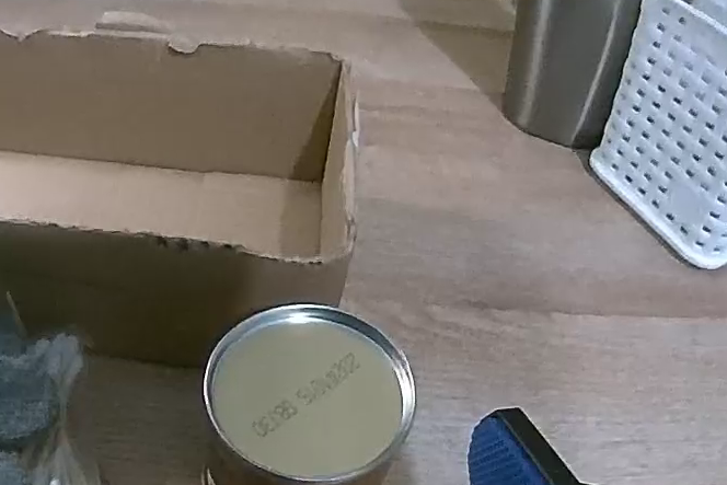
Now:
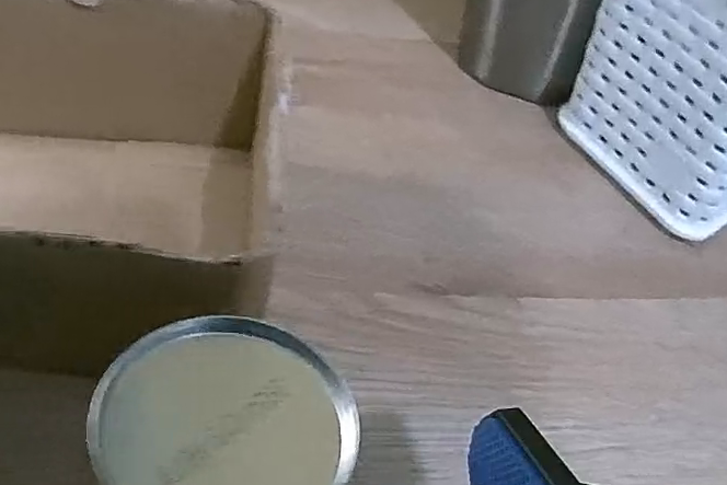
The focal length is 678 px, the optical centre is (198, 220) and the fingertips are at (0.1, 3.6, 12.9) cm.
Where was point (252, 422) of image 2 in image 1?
[330, 386]
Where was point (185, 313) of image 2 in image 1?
[278, 302]
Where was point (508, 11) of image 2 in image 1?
[546, 64]
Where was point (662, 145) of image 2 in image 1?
[680, 183]
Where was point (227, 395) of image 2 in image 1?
[311, 365]
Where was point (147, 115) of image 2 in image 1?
[231, 149]
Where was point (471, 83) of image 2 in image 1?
[513, 129]
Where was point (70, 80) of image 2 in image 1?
[165, 116]
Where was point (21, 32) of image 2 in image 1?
[121, 72]
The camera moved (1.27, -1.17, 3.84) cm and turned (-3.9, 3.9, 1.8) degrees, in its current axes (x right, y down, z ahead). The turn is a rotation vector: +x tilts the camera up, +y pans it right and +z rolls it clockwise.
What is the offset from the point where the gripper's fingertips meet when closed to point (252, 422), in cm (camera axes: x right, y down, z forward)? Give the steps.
In image 1: (330, 386)
Lens distortion: small
Without the rotation = (330, 386) rotated by (3.9, -3.9, -1.8) degrees = (285, 333)
Shift in y = 333 - 422 = -89 px
Pixels from centre = 333 - 220 = 113 px
Depth = (focal length * move down - pixels from centre * move ahead) / shift = (678 * (-1.17) - 113 * 3.84) / (-89) = (-793.26 - 433.92) / (-89) = -1227.18 / (-89) = 13.8 cm
Right of the camera ≈ 1.1 cm
Down from the camera ≈ 4.3 cm
Offset = (right, down, depth) - fingertips = (1.1, 4.3, 13.8) - (0.1, 3.6, 12.9) = (1.0, 0.7, 0.9) cm
Is that point where the fingertips would close? maybe
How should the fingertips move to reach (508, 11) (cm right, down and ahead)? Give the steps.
In image 1: (546, 64)
Lens distortion: too large to triangulate
Depth by eye ≈ 29.3 cm
Right of the camera ≈ 15.1 cm
Down from the camera ≈ -10.1 cm
Offset = (right, down, depth) - fingertips = (15.1, -10.1, 29.3) - (0.1, 3.6, 12.9) = (15.0, -13.7, 16.4) cm
Is that point where the fingertips would close? no
